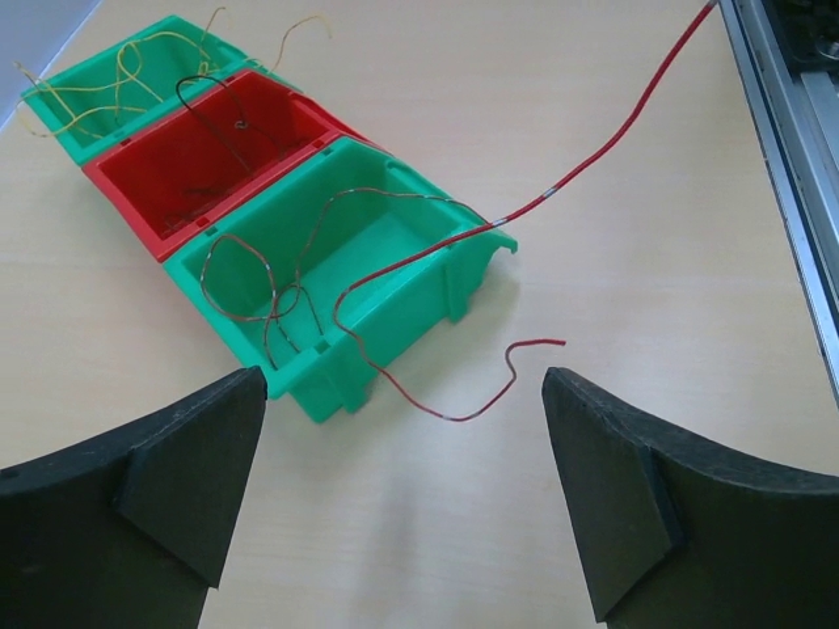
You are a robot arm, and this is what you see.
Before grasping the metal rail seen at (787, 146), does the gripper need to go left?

no

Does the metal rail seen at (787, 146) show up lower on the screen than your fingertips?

no

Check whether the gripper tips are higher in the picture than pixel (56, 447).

yes

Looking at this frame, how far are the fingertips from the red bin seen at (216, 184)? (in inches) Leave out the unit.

13.3

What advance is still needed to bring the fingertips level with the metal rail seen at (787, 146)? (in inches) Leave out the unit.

11.0

